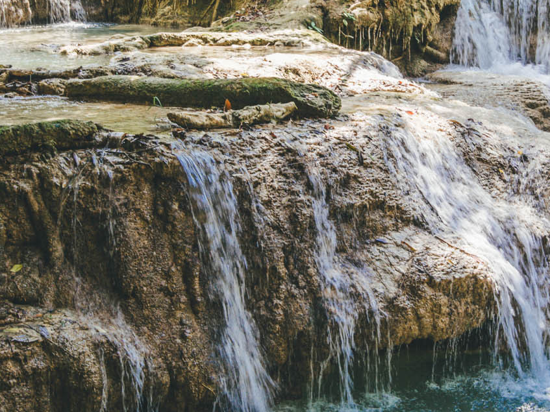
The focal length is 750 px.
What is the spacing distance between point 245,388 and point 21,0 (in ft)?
26.2

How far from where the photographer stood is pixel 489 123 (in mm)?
5823

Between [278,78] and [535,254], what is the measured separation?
7.16ft

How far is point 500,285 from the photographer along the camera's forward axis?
472cm

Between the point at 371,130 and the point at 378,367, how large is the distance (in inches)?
60.9

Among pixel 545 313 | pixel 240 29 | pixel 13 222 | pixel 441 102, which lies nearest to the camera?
pixel 13 222

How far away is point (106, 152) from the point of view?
4.12 metres

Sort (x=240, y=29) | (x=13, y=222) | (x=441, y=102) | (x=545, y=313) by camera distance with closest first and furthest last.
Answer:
(x=13, y=222)
(x=545, y=313)
(x=441, y=102)
(x=240, y=29)

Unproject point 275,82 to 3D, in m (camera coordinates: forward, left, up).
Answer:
(5.21, -0.01, 0.87)

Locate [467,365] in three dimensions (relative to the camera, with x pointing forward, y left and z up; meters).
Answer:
(4.85, -1.26, -1.04)

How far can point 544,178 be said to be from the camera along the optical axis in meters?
5.38

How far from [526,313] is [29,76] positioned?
4.02m

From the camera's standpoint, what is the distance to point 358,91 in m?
6.37

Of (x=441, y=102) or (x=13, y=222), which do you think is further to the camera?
(x=441, y=102)

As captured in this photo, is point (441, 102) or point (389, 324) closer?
point (389, 324)

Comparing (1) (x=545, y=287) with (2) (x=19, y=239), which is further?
(1) (x=545, y=287)

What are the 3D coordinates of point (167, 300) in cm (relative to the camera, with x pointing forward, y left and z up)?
(420, 58, -51)

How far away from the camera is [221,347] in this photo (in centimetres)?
423

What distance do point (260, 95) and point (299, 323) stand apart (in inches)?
65.1

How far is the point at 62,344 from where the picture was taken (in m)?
3.80

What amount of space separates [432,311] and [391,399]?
584mm

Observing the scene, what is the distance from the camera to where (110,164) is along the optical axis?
13.4 ft

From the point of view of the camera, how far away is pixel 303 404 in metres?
4.43
